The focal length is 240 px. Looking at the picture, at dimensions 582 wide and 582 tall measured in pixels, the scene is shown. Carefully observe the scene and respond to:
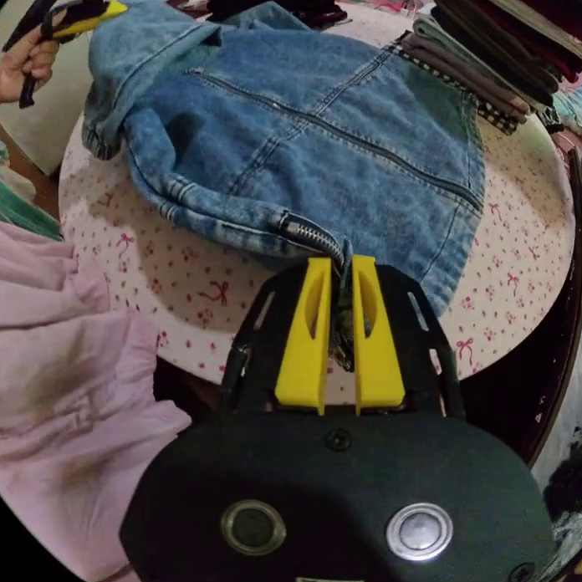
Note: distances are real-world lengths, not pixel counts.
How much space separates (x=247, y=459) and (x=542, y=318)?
415 mm

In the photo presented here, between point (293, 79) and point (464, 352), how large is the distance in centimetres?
49.5

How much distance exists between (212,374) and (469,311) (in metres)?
0.297

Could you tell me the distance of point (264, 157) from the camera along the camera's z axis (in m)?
0.259

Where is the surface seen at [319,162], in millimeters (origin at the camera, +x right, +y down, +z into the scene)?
(30, -157, 261)

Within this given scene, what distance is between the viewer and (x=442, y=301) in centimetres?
22.1

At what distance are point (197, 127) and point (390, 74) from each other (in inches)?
14.91

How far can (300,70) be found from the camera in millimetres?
312

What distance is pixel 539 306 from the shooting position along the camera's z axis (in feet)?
0.733

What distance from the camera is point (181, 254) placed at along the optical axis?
25.5cm

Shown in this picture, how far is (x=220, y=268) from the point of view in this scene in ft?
0.819

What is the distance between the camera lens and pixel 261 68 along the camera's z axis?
31.6cm

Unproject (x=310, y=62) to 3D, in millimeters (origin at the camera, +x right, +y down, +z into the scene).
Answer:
(15, -430, 316)

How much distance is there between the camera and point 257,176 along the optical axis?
9.90 inches

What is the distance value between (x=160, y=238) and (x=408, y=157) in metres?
0.340

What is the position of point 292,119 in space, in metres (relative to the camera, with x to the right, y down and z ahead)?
(-0.008, -0.240, 0.281)

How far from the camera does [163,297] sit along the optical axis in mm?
247

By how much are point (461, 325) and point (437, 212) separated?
0.143m
